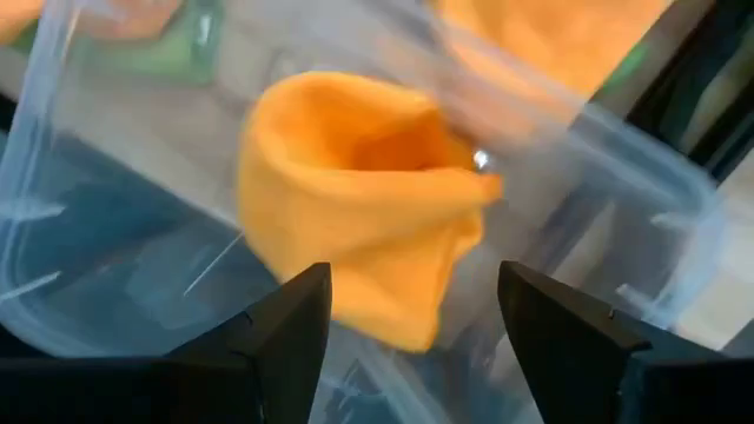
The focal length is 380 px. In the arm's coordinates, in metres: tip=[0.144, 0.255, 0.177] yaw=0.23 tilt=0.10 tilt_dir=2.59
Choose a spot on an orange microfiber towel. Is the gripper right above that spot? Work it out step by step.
Orange microfiber towel: pixel (365, 193)
Where the gripper would land: (419, 197)
Error right in the image ≈ -0.027 m
Error up in the image ≈ 0.003 m
Image right, in the arm's axes = (cos(yaw), sin(yaw)) = (cos(0.23), sin(0.23)) = (0.974, 0.228)
Image up, in the arm's axes = (-sin(yaw), cos(yaw)) = (-0.228, 0.974)
Move = error right * image right + error up * image up = -0.027 * (0.974, 0.228) + 0.003 * (-0.228, 0.974) = (-0.027, -0.003) m
New position = tip + move = (0.144, 0.255) + (-0.027, -0.003) = (0.117, 0.252) m
Length of the move = sqrt((-0.027)^2 + (-0.003)^2) = 0.027 m
Lined up (within 0.02 m)? 0.027 >= 0.02, so no
